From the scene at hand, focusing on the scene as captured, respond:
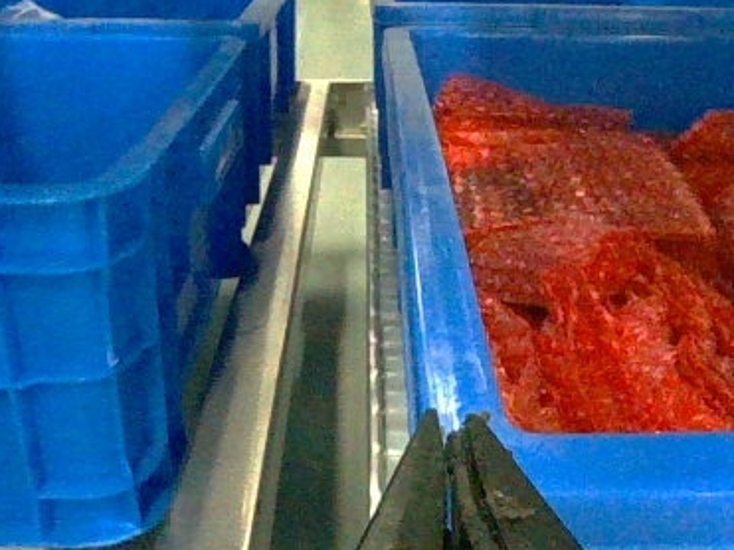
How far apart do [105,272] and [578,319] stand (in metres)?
0.182

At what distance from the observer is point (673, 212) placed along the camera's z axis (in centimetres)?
43.7

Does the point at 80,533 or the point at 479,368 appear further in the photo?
the point at 80,533

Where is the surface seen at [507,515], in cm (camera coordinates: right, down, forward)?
(1.4, 2.4, 7.9)

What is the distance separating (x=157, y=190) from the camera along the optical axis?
0.319m

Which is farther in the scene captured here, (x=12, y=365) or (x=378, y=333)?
(x=378, y=333)

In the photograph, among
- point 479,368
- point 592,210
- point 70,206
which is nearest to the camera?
point 479,368

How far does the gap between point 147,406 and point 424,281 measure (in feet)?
0.588

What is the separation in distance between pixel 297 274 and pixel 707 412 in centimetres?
33.8

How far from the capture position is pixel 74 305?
28.8 cm

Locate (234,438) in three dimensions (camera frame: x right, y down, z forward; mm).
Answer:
(-64, 78, 383)

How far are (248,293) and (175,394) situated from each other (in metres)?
0.155

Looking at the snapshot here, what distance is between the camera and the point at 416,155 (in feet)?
0.956

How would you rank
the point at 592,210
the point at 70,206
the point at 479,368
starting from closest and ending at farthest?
the point at 479,368
the point at 70,206
the point at 592,210

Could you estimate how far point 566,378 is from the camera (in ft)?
0.958

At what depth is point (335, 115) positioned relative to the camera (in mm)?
1004

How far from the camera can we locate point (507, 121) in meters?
0.527

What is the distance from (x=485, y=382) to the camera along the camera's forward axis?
0.168m

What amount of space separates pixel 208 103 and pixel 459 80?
0.194m

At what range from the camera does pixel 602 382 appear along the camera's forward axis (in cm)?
28.3

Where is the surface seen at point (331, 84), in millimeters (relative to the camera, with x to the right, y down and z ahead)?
(-44, -236, 976)

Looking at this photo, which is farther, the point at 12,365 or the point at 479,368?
the point at 12,365

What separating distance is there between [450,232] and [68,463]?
7.49 inches
